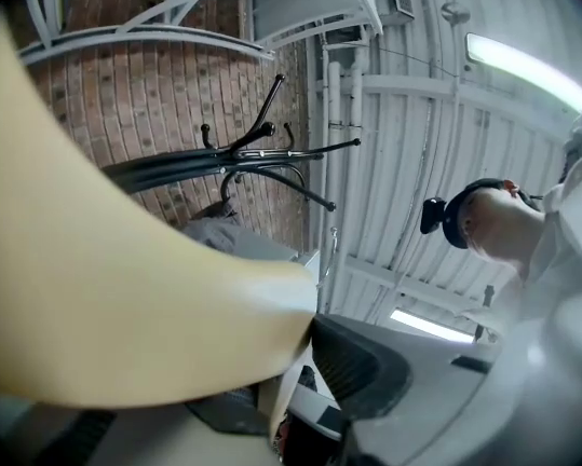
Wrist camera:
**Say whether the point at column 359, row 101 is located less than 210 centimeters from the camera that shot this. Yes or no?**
yes

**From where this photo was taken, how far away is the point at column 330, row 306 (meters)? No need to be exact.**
It's about 2.23 meters away.

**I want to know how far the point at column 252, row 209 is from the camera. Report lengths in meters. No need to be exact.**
About 1.05 meters.

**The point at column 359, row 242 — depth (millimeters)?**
Roughly 1937 millimeters from the viewpoint.

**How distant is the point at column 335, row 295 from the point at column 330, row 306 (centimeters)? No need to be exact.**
About 31 centimeters apart.

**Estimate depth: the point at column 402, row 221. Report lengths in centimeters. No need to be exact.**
It's about 151 centimeters away.

